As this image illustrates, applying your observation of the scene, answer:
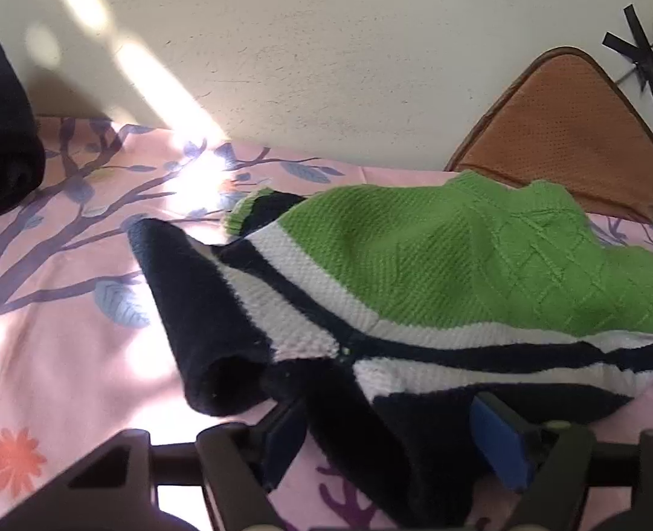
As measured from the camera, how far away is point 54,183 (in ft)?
1.051

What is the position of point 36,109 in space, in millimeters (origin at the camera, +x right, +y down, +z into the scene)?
(-311, -166, 383)

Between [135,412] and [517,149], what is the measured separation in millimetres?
485

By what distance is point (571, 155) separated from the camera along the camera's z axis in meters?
0.502

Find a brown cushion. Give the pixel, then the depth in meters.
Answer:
[566,124], 0.476 meters

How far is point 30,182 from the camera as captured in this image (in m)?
0.284

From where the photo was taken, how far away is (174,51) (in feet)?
1.266

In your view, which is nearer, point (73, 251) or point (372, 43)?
point (73, 251)

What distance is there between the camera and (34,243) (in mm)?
254

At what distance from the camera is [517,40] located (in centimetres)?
42.4

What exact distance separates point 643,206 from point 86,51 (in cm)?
76.4

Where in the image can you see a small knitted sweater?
[445, 257]

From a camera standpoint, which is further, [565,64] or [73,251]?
[565,64]

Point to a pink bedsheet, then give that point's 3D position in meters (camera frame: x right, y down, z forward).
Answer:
(22,354), at (-0.154, 0.040, 0.184)

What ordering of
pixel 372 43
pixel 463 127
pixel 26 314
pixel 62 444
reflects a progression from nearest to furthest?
pixel 62 444
pixel 26 314
pixel 372 43
pixel 463 127

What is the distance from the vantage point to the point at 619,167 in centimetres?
52.2

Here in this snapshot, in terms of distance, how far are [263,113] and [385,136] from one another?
13.5cm

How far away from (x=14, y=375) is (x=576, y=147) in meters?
0.599

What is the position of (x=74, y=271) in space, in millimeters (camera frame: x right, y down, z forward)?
(-153, 1, 242)

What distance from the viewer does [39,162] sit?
0.284 m
